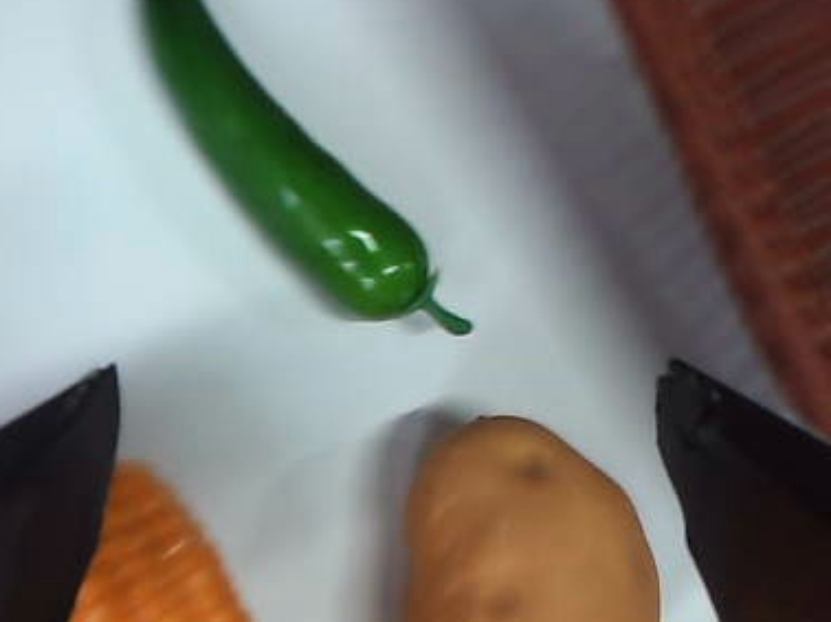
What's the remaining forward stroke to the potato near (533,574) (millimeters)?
approx. 77 millimeters
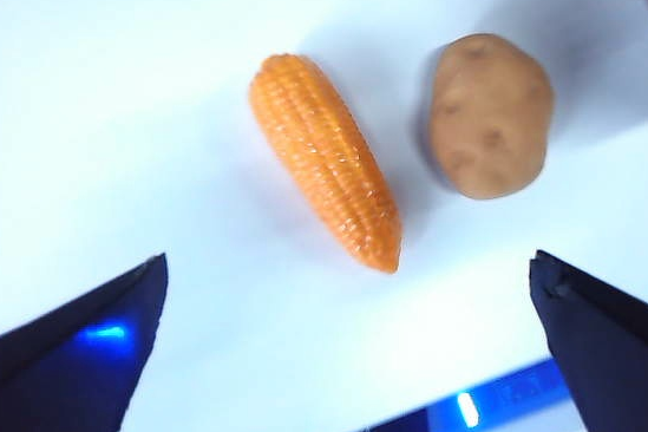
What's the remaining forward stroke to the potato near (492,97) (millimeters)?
approx. 149 millimeters
